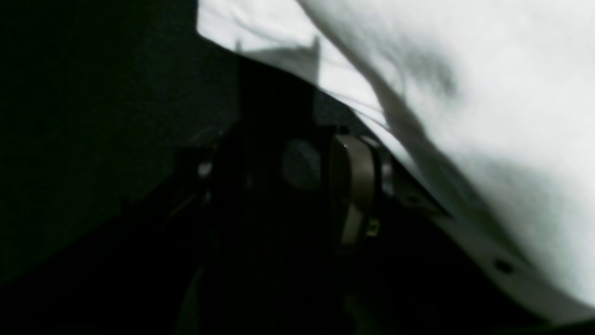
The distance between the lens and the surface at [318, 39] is 11.4 cm.
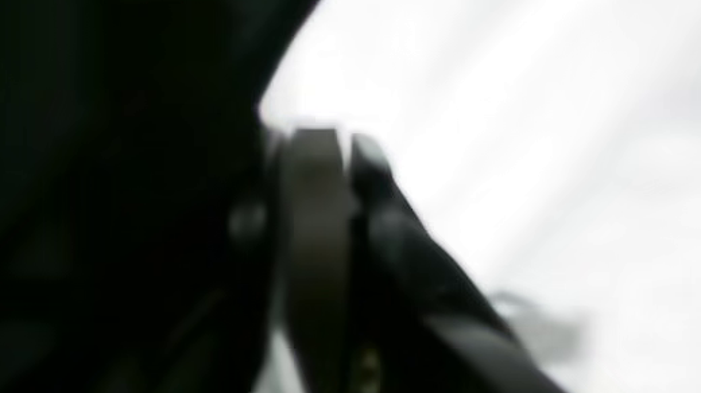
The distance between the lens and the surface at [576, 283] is 18.3 cm.
